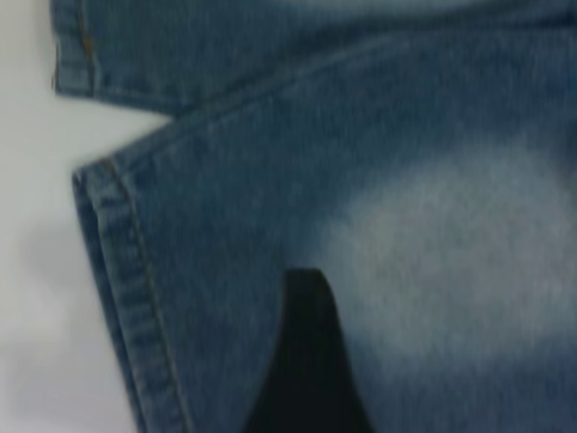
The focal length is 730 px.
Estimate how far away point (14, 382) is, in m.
0.27
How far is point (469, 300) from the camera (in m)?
0.29
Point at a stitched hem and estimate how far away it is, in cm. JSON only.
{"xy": [104, 200], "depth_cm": 28.3}
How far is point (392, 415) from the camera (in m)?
0.28
